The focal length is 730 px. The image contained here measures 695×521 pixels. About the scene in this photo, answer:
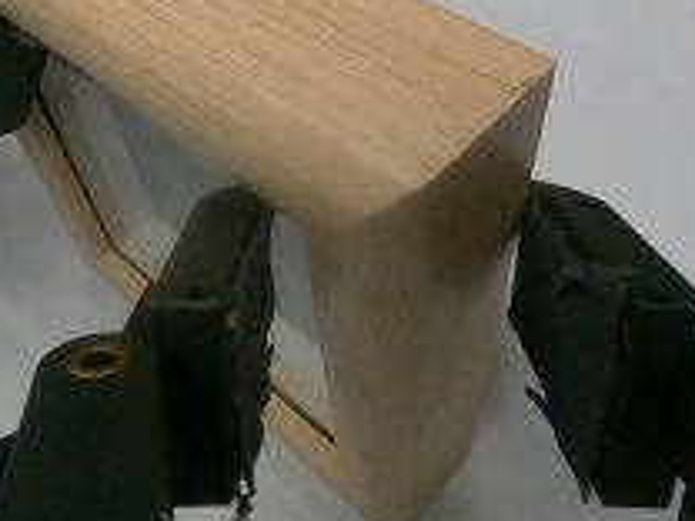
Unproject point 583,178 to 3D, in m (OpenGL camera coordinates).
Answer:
(0.074, 0.026, -0.230)

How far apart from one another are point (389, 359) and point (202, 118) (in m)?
0.038

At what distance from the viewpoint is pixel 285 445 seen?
182 millimetres

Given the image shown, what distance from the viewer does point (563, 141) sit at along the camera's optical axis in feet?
0.785

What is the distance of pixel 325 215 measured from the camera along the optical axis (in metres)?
0.076

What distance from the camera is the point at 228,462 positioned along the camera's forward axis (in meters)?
0.072

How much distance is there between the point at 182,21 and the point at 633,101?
20.2 cm

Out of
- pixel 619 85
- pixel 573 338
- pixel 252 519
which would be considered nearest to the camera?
pixel 573 338

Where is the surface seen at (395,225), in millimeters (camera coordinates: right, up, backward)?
(5, 4, -75)

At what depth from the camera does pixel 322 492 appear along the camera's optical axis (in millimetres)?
177

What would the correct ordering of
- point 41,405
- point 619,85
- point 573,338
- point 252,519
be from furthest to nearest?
point 619,85 > point 252,519 > point 573,338 > point 41,405

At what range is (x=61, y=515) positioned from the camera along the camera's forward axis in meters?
0.052

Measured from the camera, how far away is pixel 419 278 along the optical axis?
83mm

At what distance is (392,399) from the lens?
100 millimetres

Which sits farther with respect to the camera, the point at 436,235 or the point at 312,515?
the point at 312,515

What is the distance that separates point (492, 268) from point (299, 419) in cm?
8.4

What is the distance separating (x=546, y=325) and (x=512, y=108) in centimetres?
2.7

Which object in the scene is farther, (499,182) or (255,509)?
(255,509)

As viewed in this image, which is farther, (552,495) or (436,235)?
(552,495)

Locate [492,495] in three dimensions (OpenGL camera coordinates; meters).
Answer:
(0.034, -0.055, -0.175)

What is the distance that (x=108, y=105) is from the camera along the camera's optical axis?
4.93 inches
